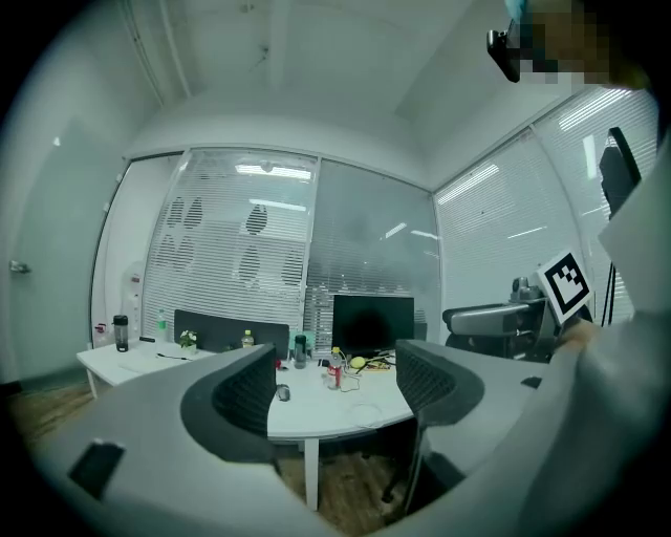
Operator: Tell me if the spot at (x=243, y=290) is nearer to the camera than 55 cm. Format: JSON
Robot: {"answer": false}
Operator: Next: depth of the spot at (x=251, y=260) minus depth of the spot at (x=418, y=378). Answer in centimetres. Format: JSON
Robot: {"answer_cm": 93.8}
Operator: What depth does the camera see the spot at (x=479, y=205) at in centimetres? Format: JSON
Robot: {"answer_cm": 101.9}
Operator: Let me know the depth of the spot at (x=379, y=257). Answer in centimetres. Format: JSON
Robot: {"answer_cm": 122.1}
